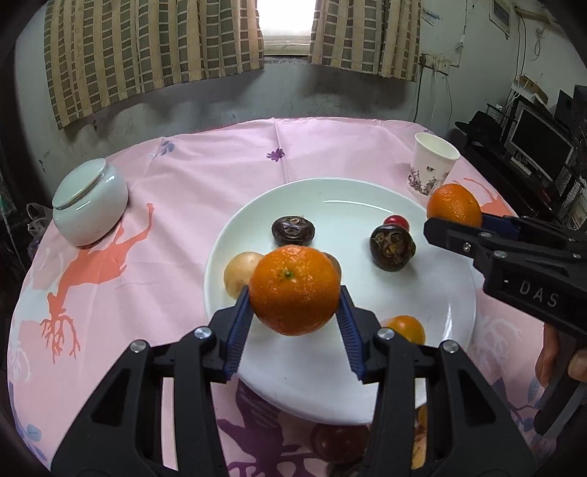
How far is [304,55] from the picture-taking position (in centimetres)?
66.5

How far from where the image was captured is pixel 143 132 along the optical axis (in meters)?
0.720

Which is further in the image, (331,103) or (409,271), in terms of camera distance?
(331,103)

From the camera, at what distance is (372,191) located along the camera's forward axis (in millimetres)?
263

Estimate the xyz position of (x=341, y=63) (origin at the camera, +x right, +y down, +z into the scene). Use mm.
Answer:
(169, -603, 626)

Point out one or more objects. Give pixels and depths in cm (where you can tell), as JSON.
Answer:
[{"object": "small red fruit", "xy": [397, 221], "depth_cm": 22.5}, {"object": "dark fruit", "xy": [294, 230], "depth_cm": 21.7}, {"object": "white lidded jar", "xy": [88, 202]}, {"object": "tan fruit", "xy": [240, 273], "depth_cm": 17.1}, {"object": "white plate", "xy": [367, 198], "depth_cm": 26.4}]

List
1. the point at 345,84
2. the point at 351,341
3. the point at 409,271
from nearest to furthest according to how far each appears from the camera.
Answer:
the point at 351,341
the point at 409,271
the point at 345,84

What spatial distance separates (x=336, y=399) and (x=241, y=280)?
11.6 cm

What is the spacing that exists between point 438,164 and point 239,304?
0.289m

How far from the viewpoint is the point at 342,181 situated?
26.8 centimetres

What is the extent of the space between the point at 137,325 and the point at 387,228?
0.863 ft

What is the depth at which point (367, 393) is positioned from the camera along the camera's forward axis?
13.1cm

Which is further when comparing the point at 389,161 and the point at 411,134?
the point at 411,134

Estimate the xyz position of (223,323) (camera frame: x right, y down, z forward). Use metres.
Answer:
(-0.028, 0.037, 0.083)

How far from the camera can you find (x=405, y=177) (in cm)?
32.8

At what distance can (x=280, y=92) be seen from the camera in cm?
76.6

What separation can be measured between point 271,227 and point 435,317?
7.33 inches

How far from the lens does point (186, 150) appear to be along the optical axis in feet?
1.187
